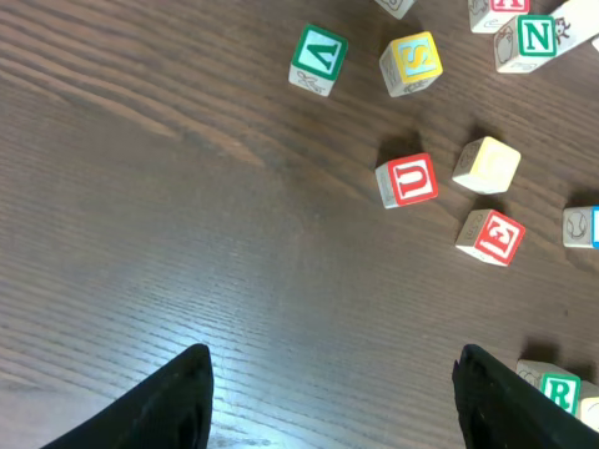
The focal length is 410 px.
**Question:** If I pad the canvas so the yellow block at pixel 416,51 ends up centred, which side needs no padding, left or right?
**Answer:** left

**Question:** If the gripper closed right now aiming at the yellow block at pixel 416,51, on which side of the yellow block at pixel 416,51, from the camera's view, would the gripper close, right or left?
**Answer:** left

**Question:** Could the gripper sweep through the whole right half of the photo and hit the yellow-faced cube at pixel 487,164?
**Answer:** yes

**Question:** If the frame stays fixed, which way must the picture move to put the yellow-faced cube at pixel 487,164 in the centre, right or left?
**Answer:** left

